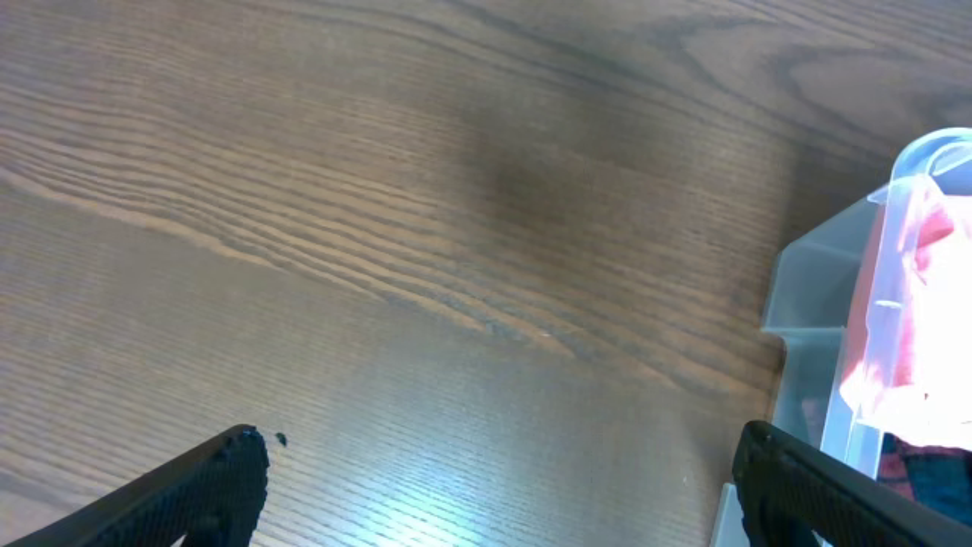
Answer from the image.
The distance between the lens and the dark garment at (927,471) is twenty-five centimetres.
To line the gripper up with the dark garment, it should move twenty-two centimetres right and thirteen centimetres down.
